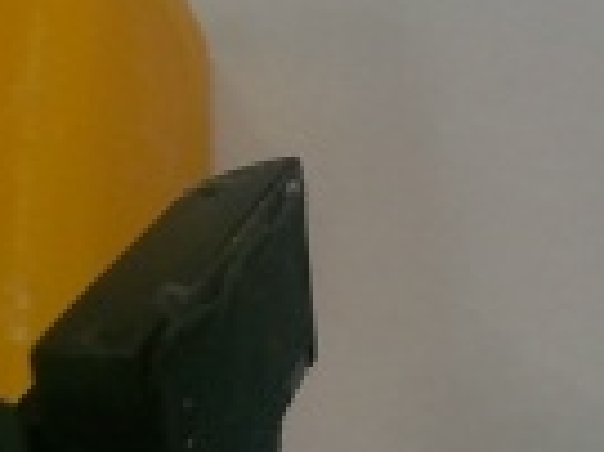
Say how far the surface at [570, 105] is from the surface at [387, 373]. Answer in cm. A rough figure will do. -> 6 cm
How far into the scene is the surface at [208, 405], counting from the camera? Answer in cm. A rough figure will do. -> 8 cm
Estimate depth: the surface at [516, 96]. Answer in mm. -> 194 mm
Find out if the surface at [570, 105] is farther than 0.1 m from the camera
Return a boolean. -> true
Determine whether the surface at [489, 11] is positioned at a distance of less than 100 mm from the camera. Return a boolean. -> false
